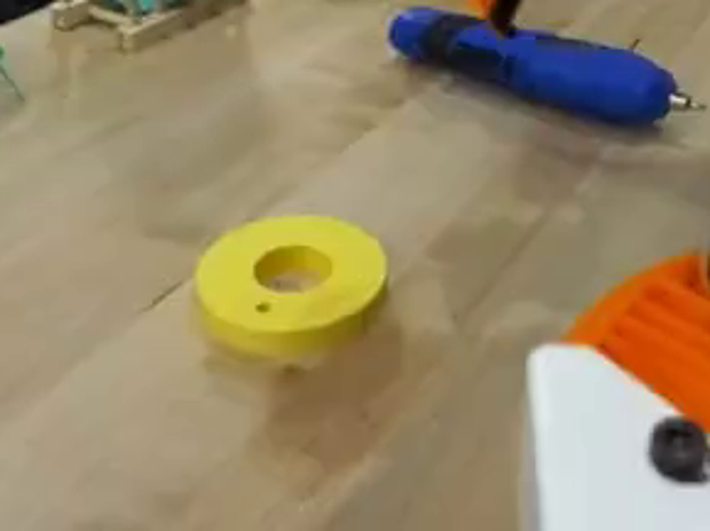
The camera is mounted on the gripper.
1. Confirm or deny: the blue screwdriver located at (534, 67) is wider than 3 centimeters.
yes
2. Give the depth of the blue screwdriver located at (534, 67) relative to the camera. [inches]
22.9 inches
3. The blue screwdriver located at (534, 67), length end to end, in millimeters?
214 millimeters
